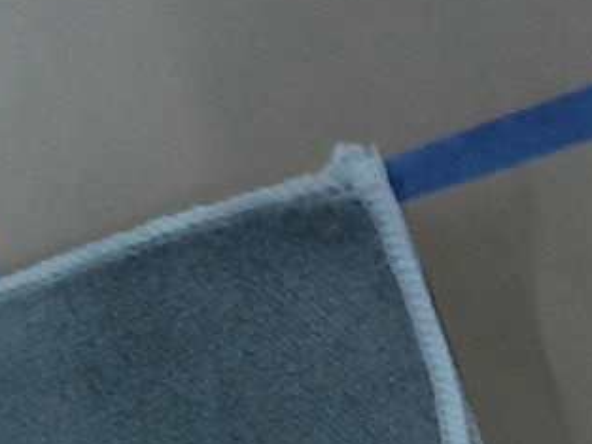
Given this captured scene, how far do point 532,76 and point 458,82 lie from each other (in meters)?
0.01

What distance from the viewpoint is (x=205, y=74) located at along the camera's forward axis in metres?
0.21

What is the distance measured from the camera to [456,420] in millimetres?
174

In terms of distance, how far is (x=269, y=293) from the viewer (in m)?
0.19

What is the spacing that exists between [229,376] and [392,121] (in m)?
0.07

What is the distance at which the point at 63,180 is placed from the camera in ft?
0.75

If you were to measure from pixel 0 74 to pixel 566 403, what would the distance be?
167 mm

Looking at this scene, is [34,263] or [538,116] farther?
[34,263]

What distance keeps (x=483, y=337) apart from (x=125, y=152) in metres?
0.10

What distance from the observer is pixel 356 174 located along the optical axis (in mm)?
182

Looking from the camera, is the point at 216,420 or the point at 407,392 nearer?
the point at 407,392

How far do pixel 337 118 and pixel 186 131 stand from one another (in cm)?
4.0

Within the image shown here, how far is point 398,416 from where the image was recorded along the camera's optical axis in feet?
0.59

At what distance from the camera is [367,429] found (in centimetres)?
18.3

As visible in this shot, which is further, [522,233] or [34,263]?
[34,263]

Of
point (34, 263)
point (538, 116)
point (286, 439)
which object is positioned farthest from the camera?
point (34, 263)

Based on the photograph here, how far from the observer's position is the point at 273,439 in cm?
19.3

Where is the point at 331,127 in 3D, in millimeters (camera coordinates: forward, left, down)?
(191, -8, -21)

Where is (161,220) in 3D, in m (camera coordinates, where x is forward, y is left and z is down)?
(0.202, 0.031, 0.000)

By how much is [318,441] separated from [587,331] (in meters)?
0.06

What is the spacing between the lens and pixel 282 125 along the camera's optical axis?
197 mm

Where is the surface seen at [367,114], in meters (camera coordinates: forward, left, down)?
(0.187, -0.015, -0.023)

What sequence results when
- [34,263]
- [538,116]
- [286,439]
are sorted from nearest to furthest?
1. [538,116]
2. [286,439]
3. [34,263]
